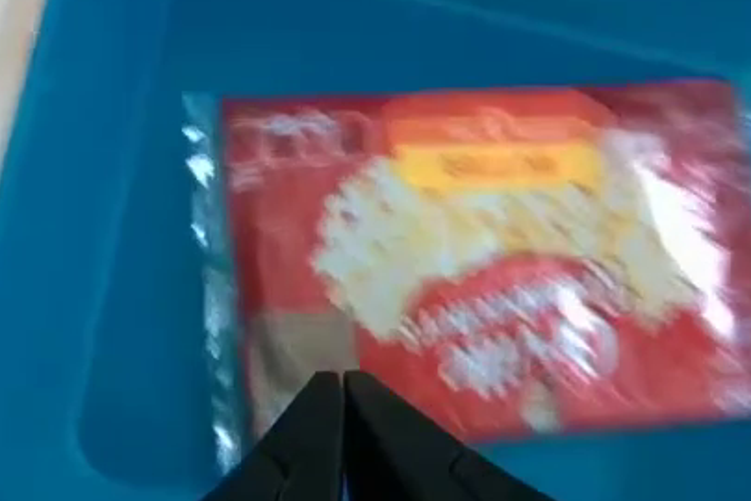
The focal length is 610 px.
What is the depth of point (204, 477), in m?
0.165
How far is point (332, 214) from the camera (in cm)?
16.5
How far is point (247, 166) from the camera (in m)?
0.167
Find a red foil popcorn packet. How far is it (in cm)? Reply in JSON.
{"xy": [499, 247], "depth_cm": 17.0}
